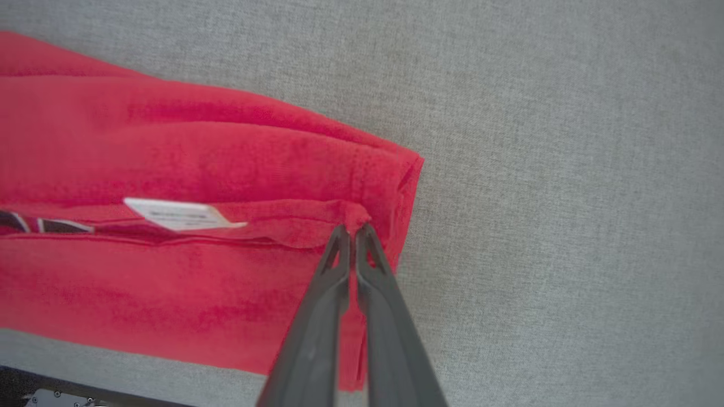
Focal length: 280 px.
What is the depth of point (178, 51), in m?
0.124
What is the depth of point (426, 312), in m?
0.143
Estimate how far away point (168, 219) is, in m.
0.122
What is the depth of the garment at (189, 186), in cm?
13.4
